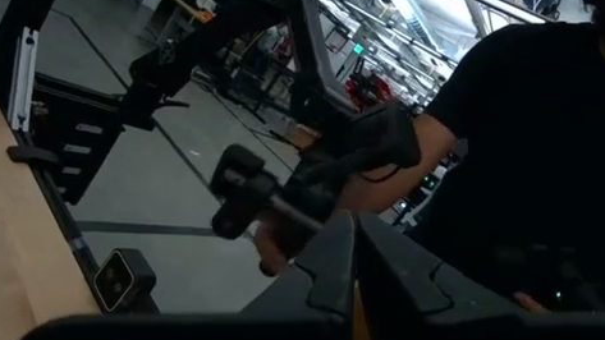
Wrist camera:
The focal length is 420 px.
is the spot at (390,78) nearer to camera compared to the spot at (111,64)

no

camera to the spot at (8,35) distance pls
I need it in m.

0.60 metres

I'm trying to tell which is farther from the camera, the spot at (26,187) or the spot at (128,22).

the spot at (128,22)

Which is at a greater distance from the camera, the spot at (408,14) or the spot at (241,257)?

the spot at (408,14)

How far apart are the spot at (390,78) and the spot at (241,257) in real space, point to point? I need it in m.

3.42 metres

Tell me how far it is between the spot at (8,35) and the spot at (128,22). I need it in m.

5.06 metres

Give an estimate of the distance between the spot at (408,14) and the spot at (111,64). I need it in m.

3.45 metres

